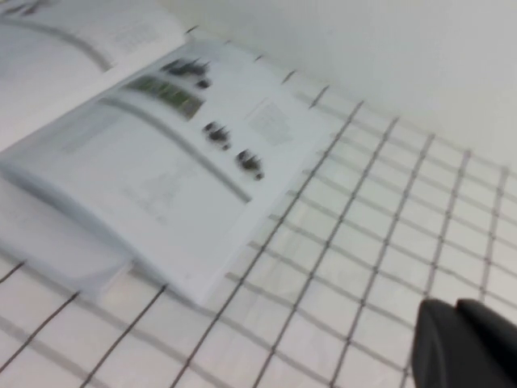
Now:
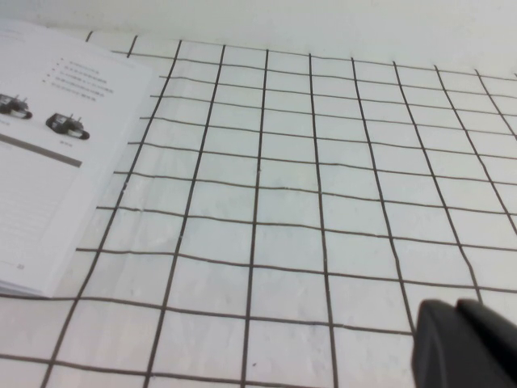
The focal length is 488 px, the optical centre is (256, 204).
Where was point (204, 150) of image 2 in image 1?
[344, 220]
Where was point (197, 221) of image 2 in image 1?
[318, 284]
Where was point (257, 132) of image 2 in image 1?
[392, 216]
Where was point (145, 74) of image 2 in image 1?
[318, 129]
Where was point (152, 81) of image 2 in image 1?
[322, 137]
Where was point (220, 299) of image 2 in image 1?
[316, 360]
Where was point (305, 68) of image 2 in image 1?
[457, 165]
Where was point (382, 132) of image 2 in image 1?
[505, 258]
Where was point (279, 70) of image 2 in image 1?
[433, 161]
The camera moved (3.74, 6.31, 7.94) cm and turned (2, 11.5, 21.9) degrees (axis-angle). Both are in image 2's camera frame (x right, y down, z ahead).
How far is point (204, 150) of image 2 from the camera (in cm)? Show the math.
In image 1: (344, 220)
Lens distortion: small
Corrected for the turn = (344, 220) rotated by (-2, -11.5, -21.9) degrees = (250, 221)
Parallax in y = 221 - 150 = 71 px
Pixels from centre = 221 - 204 = 17 px
Depth = (focal length * move down - pixels from centre * move ahead) / parallax = (488 * 6.31 - 17 * 7.94) / 71 = (3079.28 - 134.98) / 71 = 2944.3 / 71 = 41.5 cm
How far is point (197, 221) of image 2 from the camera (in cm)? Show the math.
In image 1: (318, 284)
Lens distortion: small
Corrected for the turn = (318, 284) rotated by (-2, -11.5, -21.9) degrees = (251, 290)
Parallax in y = 290 - 221 = 69 px
Pixels from centre = 290 - 204 = 86 px
Depth = (focal length * move down - pixels from centre * move ahead) / parallax = (488 * 6.31 - 86 * 7.94) / 69 = (3079.28 - 682.84) / 69 = 2396.44 / 69 = 34.7 cm
